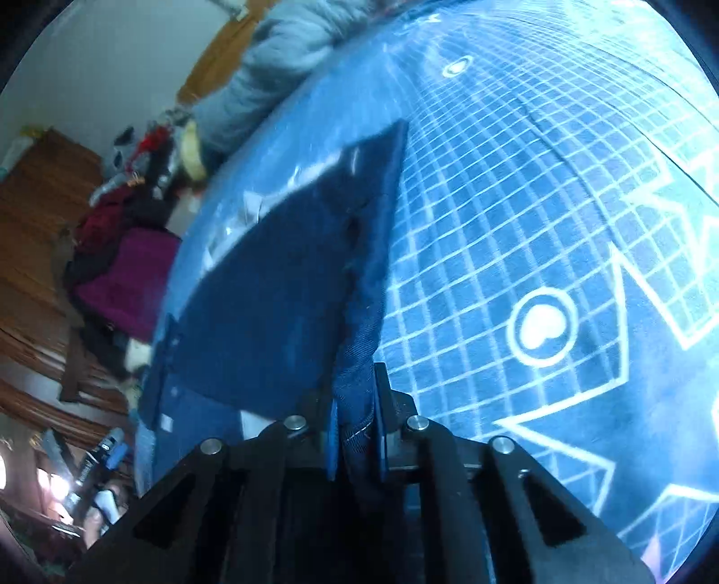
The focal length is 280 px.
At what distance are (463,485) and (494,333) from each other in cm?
7.0

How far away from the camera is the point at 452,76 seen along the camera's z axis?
196 millimetres

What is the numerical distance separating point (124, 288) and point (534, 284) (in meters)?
1.413

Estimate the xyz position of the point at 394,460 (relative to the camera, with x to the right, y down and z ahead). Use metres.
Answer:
(0.010, 0.042, 0.066)

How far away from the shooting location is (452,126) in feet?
0.564

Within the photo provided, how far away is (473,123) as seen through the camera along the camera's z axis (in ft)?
0.520

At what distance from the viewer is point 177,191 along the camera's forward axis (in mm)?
1187

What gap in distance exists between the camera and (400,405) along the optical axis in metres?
0.091

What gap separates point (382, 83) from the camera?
0.965 feet

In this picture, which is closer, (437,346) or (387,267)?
(437,346)

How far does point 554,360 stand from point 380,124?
0.270 m

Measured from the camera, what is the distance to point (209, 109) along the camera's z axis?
86.7 cm

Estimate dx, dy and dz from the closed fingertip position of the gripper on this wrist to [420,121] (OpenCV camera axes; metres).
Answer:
(0.054, -0.199, 0.072)

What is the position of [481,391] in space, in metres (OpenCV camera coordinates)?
(0.049, 0.034, 0.099)

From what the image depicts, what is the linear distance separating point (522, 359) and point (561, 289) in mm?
33

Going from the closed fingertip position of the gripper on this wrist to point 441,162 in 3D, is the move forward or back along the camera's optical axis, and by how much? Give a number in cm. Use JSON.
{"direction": "forward", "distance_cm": 3.6}

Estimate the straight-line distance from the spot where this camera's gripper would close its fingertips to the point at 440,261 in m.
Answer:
0.073

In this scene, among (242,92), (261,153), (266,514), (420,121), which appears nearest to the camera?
(266,514)

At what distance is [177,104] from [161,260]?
1.054 metres

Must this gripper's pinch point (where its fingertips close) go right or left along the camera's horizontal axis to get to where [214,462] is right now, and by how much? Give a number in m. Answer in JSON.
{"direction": "left", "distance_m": 0.039}

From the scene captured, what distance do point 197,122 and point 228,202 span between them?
861mm

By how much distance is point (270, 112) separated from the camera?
83.2 centimetres

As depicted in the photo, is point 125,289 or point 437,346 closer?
point 437,346

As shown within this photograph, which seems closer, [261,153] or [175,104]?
[261,153]

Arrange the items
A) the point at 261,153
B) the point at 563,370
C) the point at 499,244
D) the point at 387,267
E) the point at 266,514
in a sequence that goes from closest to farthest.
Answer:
the point at 266,514, the point at 563,370, the point at 499,244, the point at 387,267, the point at 261,153

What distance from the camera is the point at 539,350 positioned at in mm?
90

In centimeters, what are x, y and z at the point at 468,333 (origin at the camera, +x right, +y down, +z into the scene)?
(4.8, 1.2, 11.3)
